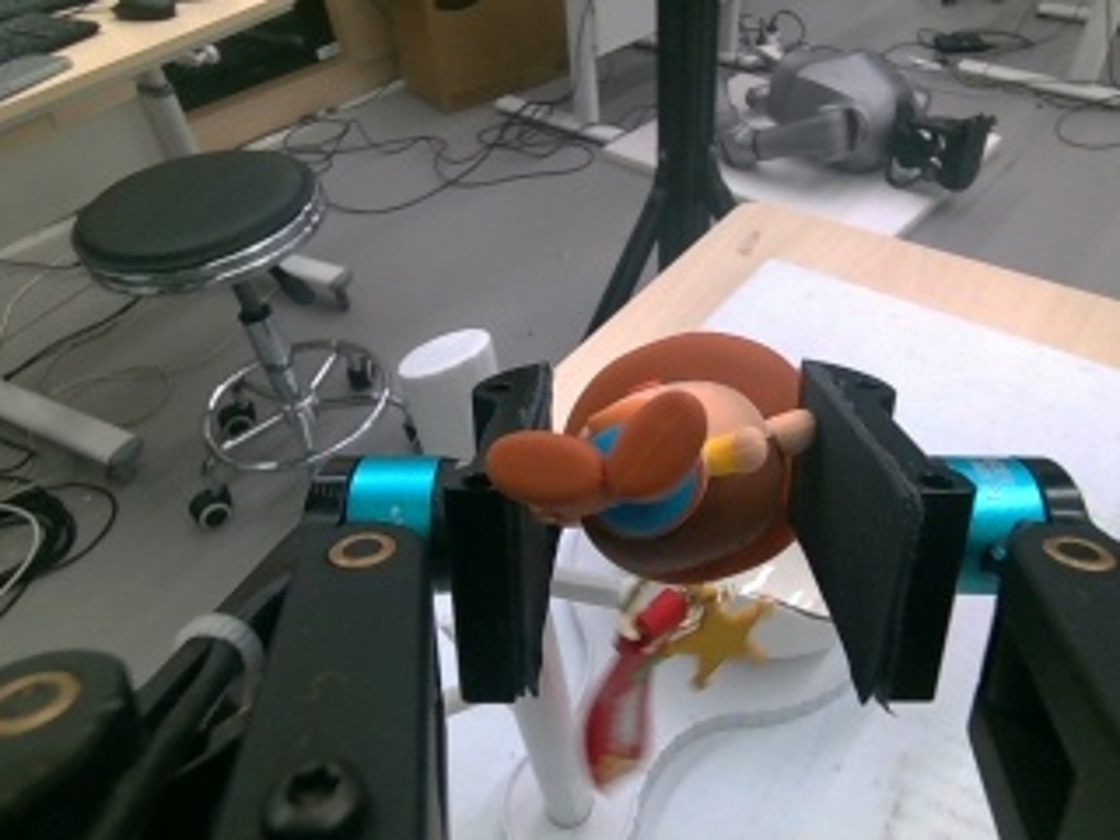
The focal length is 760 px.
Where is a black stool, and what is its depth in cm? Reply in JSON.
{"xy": [194, 229], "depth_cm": 95.2}
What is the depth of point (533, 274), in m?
1.727
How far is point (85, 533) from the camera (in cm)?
126.7
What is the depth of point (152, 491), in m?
1.326
